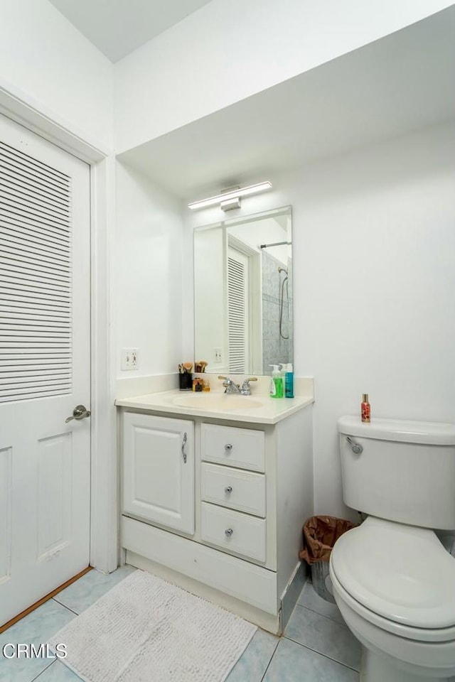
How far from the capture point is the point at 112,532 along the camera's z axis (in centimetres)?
161

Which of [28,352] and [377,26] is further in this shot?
[28,352]

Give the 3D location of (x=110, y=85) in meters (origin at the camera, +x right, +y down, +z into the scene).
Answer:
(-0.61, -1.34, 1.67)

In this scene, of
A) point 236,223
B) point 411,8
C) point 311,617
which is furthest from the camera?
point 236,223

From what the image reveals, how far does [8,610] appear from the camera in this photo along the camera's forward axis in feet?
4.22

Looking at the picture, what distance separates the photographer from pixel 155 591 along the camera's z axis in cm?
146

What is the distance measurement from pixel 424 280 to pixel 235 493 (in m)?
1.28

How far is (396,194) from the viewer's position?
1.55 meters

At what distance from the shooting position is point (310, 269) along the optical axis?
176cm

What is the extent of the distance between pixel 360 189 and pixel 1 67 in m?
1.62

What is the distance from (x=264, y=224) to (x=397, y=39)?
96 centimetres

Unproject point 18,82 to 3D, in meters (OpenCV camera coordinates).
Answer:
(-0.83, -1.03, 1.27)

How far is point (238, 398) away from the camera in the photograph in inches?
70.7

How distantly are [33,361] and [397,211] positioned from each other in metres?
1.84

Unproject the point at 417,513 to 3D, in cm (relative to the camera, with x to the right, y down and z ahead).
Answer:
(76, 69, 127)

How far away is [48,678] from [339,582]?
1.03 m

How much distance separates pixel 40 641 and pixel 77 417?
2.77 feet

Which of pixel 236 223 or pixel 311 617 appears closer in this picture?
pixel 311 617

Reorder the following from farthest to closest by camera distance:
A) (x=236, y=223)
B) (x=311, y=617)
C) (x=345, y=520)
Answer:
(x=236, y=223)
(x=345, y=520)
(x=311, y=617)

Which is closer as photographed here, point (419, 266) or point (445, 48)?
point (445, 48)

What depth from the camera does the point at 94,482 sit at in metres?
1.64

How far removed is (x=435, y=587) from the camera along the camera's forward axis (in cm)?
94

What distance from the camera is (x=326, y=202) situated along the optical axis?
1722 millimetres
